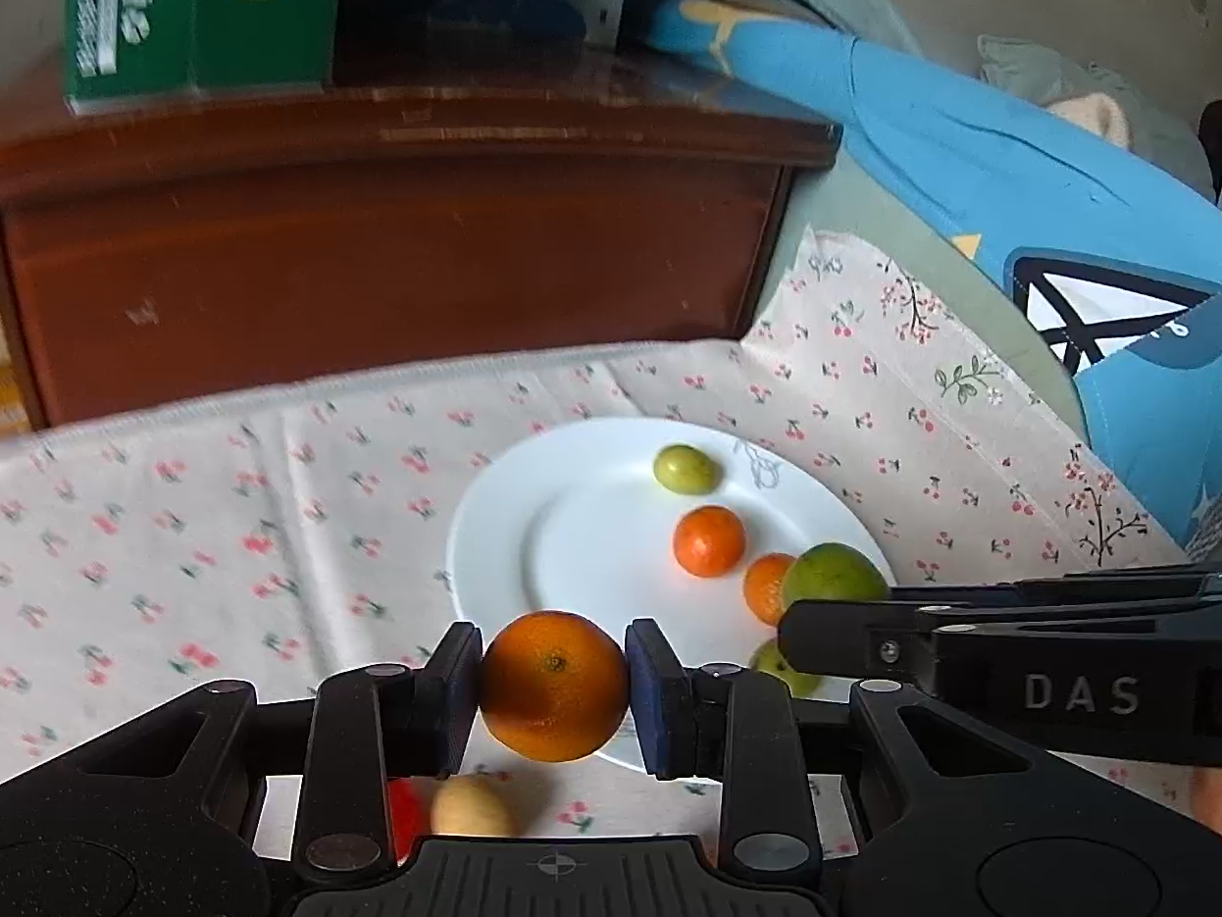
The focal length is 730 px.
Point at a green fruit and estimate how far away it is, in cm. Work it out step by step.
Location: (681, 468)
Endpoints: (656, 456), (716, 486)
Size in pixels = sqrt((716 - 656)^2 + (486 - 456)^2) = 67 px
Real size ≈ 3.4 cm
Distance from the camera = focal length * real size / size in pixels = 730 * 3.4 / 67 = 37.0 cm
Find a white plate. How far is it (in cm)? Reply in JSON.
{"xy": [566, 526], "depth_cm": 33.2}
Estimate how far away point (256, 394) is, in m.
0.355
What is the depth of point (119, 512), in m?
0.295
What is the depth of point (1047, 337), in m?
0.309
